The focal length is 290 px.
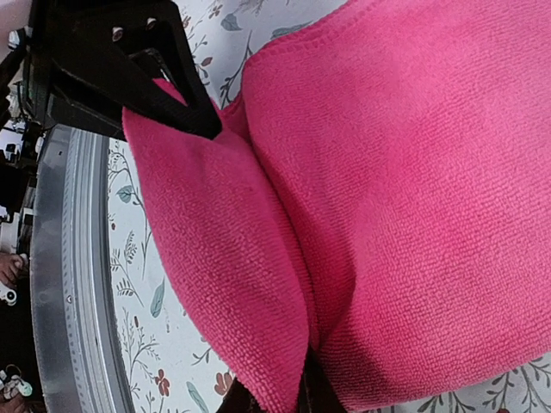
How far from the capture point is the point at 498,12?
6.4cm

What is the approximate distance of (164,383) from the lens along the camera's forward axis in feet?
0.511

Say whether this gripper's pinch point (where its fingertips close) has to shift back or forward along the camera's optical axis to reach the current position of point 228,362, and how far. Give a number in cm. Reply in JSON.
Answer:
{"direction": "back", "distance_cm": 2.7}

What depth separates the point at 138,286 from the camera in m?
0.186

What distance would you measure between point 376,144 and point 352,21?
0.059 m

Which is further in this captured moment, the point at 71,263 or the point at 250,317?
the point at 71,263

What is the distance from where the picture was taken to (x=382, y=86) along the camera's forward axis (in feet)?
0.303

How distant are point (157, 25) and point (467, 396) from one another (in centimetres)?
19.5

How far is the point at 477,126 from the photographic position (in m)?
0.069

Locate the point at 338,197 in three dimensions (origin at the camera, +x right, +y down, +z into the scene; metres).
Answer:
(0.020, -0.002, 0.094)

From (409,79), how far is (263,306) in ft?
0.277

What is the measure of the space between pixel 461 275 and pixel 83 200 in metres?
0.354

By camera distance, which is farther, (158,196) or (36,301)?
(36,301)

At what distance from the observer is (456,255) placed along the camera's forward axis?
67 millimetres

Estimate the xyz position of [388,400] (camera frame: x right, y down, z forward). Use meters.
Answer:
(0.035, 0.061, 0.073)

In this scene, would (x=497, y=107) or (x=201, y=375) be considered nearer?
(x=497, y=107)

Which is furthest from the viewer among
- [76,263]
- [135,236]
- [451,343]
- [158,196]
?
[76,263]

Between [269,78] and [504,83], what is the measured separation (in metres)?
0.089

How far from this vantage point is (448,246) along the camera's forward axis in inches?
2.72

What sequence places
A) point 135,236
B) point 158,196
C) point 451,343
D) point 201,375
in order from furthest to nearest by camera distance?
1. point 135,236
2. point 201,375
3. point 158,196
4. point 451,343

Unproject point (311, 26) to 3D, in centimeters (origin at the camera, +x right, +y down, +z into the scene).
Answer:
(1.5, -8.0, 11.4)

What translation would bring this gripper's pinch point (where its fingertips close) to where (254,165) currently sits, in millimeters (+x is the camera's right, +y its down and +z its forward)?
(-10, -67, 14)

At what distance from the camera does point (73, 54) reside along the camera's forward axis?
8.3 cm

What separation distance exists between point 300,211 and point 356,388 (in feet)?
0.204

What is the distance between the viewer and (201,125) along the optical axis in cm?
12.0

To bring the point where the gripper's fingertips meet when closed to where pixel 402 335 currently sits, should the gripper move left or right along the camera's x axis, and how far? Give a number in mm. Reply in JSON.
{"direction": "right", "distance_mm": 33}

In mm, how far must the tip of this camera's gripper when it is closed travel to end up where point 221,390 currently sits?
63
